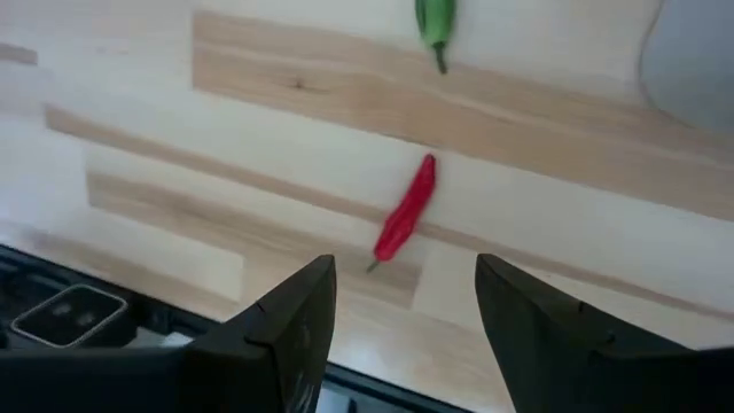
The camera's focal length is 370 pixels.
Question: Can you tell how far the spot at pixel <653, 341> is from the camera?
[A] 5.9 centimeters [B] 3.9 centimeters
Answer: A

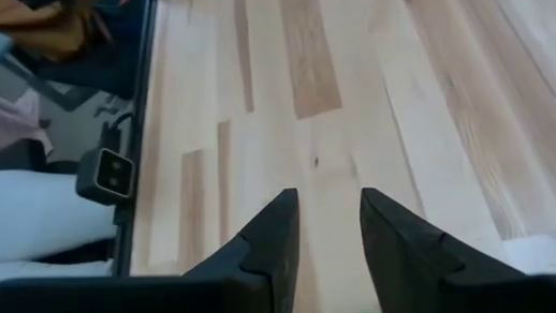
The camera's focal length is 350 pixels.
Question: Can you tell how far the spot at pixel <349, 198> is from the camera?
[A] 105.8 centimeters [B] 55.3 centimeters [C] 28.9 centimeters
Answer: C

